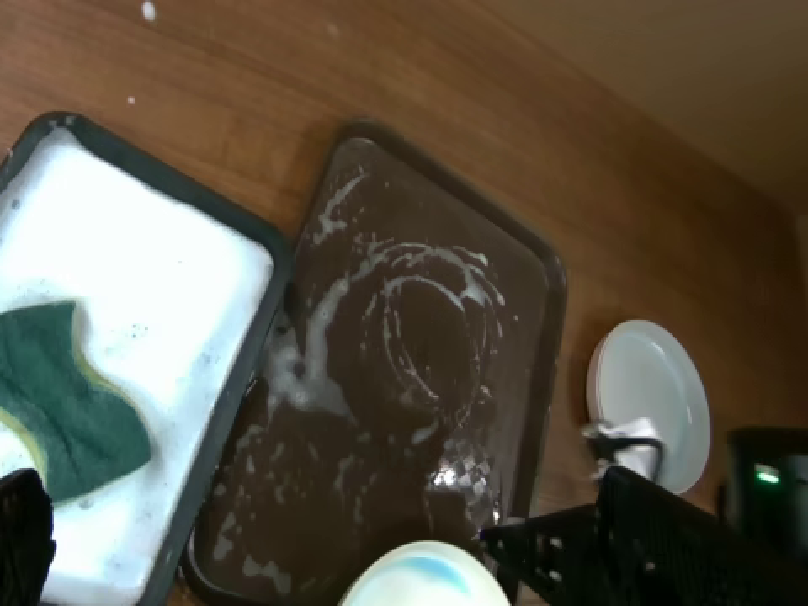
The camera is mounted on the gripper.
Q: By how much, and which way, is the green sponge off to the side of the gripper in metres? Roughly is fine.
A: 0.16m left or so.
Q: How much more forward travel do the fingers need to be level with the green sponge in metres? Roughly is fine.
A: 0.18m forward.
